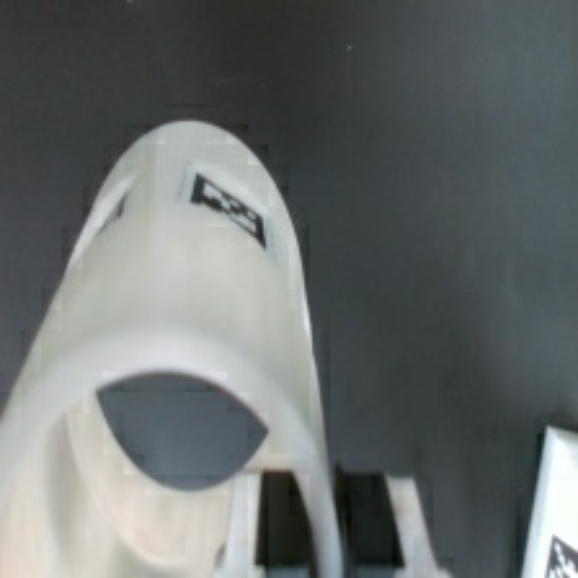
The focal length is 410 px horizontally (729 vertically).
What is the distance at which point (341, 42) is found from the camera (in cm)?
21.7

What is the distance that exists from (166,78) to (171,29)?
0.56 inches

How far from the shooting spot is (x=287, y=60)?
0.217 metres

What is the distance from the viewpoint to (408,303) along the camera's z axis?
237mm

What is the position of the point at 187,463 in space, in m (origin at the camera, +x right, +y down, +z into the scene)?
(-0.062, 0.059, 0.239)

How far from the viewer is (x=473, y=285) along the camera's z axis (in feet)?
0.782

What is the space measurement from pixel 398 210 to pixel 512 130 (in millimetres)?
68

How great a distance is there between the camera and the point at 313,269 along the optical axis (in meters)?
0.231

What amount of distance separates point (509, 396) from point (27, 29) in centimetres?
29.1

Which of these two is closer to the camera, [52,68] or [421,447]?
[52,68]

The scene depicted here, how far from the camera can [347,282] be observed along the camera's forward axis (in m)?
0.233

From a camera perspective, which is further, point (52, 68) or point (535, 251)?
point (535, 251)

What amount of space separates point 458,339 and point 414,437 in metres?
0.042

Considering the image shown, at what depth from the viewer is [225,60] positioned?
0.215 metres

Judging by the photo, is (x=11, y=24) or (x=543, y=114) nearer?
(x=11, y=24)

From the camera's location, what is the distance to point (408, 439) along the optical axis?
24.7 cm

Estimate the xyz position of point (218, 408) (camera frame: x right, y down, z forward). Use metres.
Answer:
(-0.044, 0.041, 0.236)

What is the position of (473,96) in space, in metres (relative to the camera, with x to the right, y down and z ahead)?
(0.099, -0.058, 0.226)

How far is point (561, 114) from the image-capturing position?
230mm

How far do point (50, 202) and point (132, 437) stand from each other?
0.084 m

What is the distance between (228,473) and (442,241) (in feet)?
0.479
